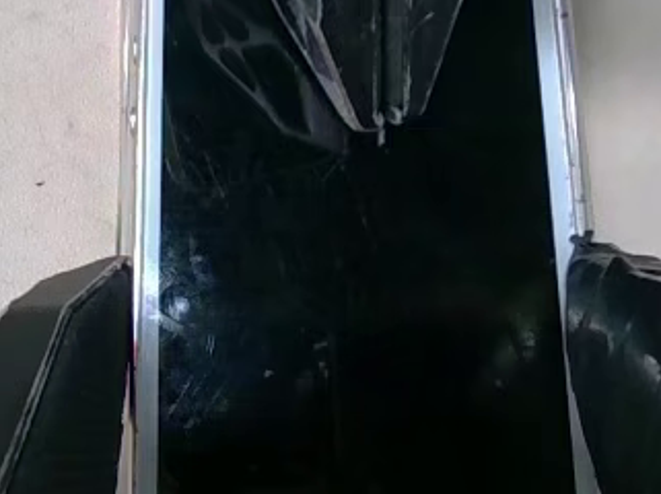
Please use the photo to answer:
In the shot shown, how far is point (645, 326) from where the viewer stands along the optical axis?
0.082 metres

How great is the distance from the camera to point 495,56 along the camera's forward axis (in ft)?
0.339

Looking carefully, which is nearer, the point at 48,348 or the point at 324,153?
the point at 48,348

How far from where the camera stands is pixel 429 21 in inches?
3.60

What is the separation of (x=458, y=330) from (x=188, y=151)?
1.50 inches

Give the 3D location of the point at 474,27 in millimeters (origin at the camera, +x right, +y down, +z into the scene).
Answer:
(18, -28, 103)

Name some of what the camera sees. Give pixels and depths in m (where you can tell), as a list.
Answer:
- clear plastic phone case (132,29)
- white smartphone (361,402): 0.094 m

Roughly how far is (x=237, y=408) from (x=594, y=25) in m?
0.079

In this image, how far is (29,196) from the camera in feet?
0.355

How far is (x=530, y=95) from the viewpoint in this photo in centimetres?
10.3

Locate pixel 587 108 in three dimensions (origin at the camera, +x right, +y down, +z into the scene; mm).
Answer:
(38, -21, 124)

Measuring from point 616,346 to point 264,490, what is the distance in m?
0.041

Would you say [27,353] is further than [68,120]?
No

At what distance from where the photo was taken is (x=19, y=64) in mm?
110

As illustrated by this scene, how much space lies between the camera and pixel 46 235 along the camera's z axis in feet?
0.354

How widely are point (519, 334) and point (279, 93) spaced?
40 mm

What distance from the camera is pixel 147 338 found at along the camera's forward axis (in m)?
0.091
